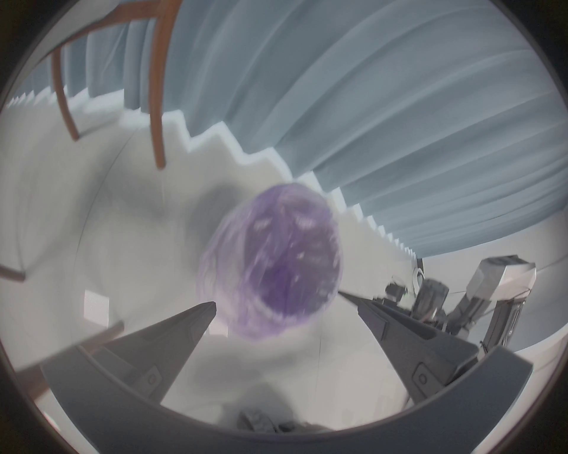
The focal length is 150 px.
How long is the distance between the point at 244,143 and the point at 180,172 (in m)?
0.230

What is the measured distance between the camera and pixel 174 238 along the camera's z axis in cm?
33.8

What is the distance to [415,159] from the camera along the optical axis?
45.1 centimetres

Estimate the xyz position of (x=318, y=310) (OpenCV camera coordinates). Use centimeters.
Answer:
(5.9, 14.2, 24.0)

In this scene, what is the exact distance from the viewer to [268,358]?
0.382m

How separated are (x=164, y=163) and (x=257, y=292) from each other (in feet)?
1.388

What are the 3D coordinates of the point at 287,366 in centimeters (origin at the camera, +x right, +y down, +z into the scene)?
(1.1, 46.7, 40.2)

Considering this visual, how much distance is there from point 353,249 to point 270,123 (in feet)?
2.334

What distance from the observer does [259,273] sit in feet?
0.689

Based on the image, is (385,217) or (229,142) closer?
(229,142)

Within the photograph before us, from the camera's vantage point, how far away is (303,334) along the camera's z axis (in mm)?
478

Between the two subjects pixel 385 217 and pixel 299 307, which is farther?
pixel 385 217

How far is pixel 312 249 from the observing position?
0.933 feet

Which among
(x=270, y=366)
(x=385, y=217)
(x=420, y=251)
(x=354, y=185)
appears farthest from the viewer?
(x=420, y=251)

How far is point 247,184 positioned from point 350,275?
64.1cm

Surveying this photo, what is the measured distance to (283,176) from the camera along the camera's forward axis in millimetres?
617

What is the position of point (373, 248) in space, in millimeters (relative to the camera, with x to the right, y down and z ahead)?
(604, 142, 943)

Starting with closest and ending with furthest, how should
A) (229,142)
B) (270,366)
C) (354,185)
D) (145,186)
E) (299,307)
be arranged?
1. (299,307)
2. (145,186)
3. (270,366)
4. (229,142)
5. (354,185)

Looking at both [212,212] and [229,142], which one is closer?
[212,212]

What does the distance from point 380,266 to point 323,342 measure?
728mm

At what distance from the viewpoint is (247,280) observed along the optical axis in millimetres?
202

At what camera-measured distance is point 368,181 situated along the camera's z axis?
636 mm

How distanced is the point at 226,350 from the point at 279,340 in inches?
6.73
